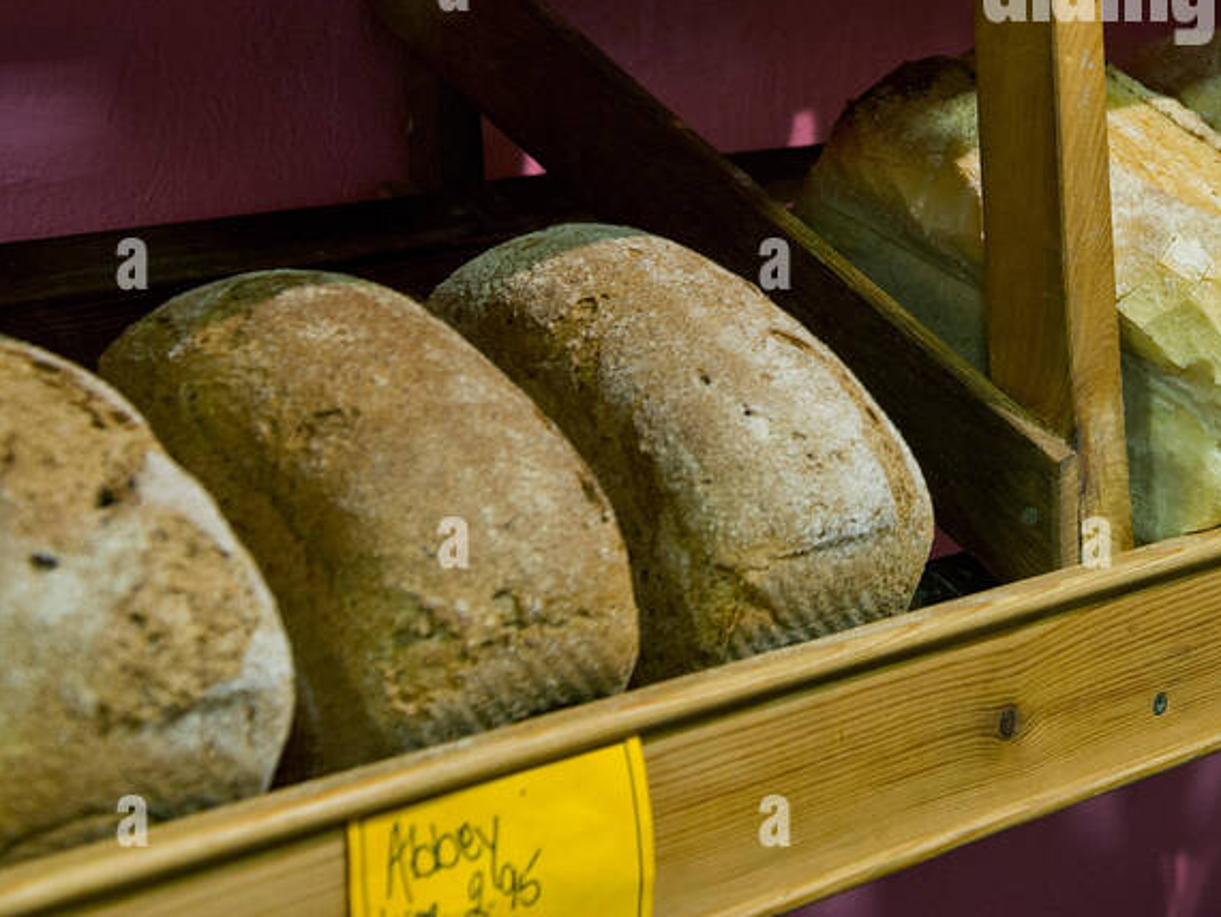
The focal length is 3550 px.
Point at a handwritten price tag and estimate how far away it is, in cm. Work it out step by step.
Pixel: (513, 849)
Opposite edges: (345, 877), (652, 823)
Span in pixels = √((652 − 345)² + (877 − 823)²) = 312 px
True span ≈ 9.8 cm
Depth = focal length × true span / span in pixels = 3550 × 9.8 / 312 = 111.5 cm
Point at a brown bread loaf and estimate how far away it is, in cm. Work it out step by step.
Pixel: (386, 510)
Opposite edges: (191, 294), (560, 705)
Span in pixels = √((560 − 191)² + (705 − 294)²) = 552 px
True span ≈ 18.4 cm
Depth = focal length × true span / span in pixels = 3550 × 18.4 / 552 = 118.3 cm
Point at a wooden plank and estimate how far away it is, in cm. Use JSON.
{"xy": [716, 221], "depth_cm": 137.9}
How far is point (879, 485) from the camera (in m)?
1.265
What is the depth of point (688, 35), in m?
1.688
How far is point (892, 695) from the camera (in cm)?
122.0
